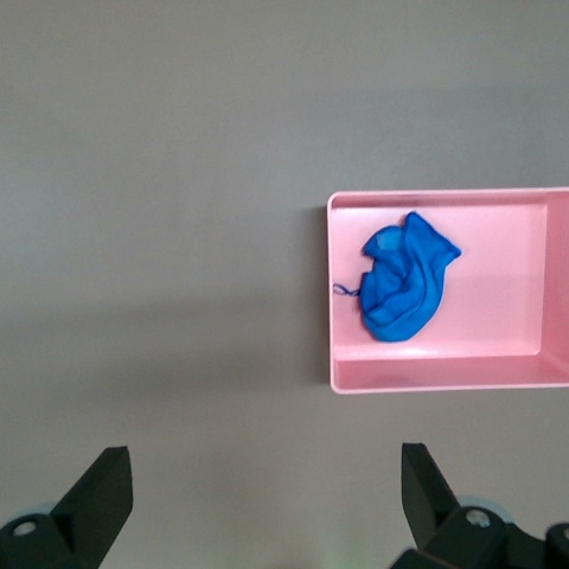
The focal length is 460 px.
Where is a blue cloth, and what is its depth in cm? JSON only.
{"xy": [401, 293], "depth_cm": 61.4}
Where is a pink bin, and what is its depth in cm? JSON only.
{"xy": [511, 325], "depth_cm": 65.0}
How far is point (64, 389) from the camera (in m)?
0.663
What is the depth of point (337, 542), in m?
0.698
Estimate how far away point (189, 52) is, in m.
0.600
